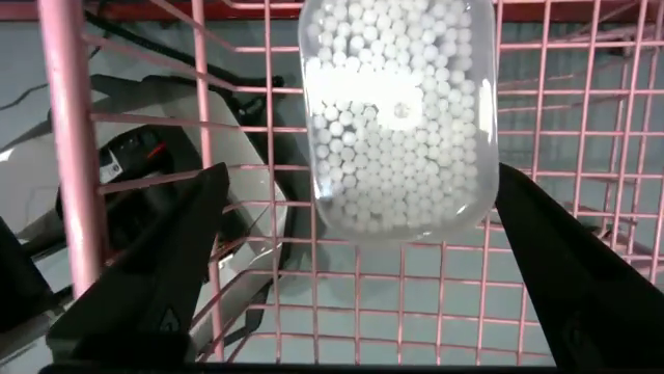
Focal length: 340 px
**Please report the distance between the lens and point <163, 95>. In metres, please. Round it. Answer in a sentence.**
The distance between the lens and point <163, 95> is 0.69 metres.

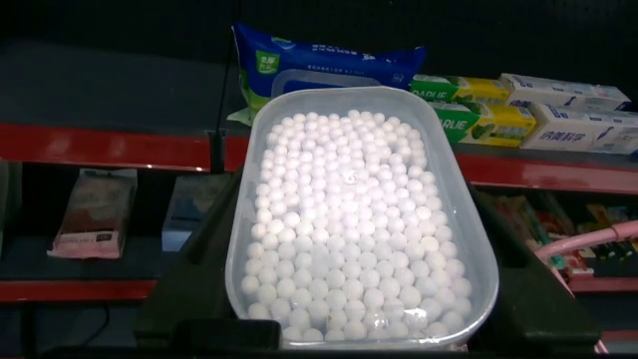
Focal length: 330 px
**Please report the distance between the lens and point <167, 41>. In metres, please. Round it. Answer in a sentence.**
The distance between the lens and point <167, 41> is 0.46 metres.

